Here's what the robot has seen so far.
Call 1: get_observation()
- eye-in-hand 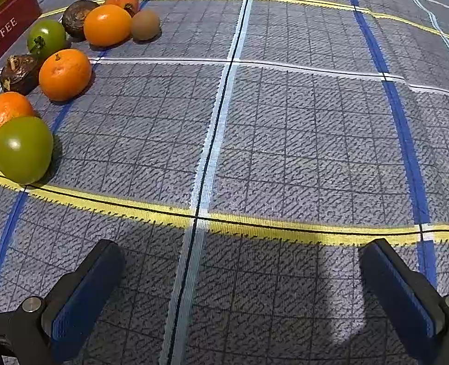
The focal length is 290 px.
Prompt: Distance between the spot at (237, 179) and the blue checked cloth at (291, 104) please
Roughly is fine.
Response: 6 centimeters

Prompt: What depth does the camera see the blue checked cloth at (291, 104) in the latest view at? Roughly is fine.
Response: 16 centimeters

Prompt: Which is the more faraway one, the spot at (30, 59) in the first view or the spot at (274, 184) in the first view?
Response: The spot at (30, 59) in the first view

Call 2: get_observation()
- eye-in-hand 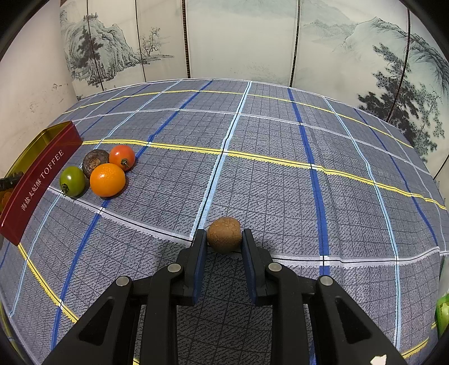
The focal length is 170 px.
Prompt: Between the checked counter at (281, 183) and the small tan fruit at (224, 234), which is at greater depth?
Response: The checked counter

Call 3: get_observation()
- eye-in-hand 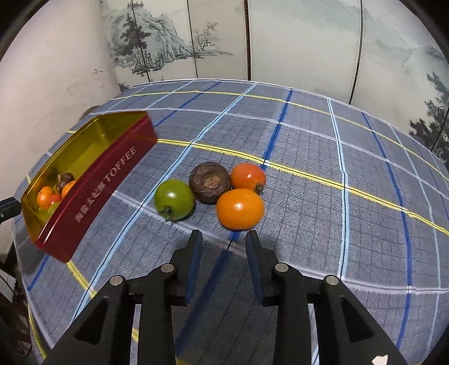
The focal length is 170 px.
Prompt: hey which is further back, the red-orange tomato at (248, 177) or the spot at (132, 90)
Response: The spot at (132, 90)

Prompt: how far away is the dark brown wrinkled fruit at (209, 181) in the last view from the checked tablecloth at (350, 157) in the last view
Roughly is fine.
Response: 21 centimeters

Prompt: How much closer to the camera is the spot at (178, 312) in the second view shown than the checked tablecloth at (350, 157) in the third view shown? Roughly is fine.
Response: 11 centimeters

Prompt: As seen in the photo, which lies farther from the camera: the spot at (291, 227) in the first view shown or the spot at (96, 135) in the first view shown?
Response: The spot at (96, 135) in the first view shown

